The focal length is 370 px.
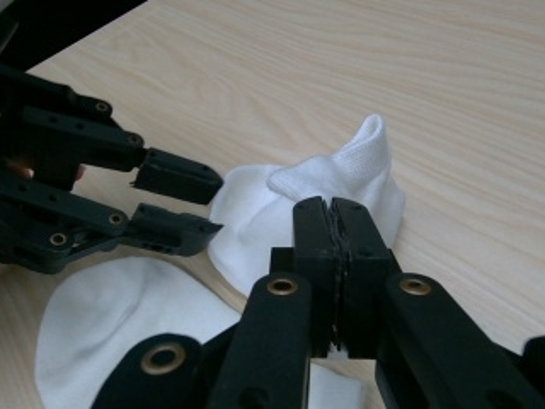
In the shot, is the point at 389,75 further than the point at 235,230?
Yes

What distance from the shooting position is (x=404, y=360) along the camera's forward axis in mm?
64

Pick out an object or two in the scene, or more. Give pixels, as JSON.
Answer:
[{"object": "raised sock", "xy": [322, 172]}]

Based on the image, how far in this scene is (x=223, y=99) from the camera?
28.3 centimetres

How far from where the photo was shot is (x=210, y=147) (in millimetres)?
254

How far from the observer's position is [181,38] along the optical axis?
352 millimetres

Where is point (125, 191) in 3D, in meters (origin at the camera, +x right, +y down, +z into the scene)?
(-0.095, -0.008, 0.247)

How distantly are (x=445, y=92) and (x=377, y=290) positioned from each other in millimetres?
213

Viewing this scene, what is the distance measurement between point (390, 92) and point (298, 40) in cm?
10.4

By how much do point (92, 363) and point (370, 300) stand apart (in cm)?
16.2

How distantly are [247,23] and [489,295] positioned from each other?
0.304 m

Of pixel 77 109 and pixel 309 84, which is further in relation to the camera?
pixel 309 84

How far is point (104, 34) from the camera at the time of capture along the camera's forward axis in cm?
38.9

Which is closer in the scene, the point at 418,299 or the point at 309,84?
the point at 418,299

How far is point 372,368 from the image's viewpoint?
0.507 ft

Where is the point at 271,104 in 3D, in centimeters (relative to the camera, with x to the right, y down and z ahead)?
(0.0, -7.2, 26.8)

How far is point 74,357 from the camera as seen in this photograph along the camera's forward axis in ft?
0.613

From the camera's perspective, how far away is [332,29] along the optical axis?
0.308 metres
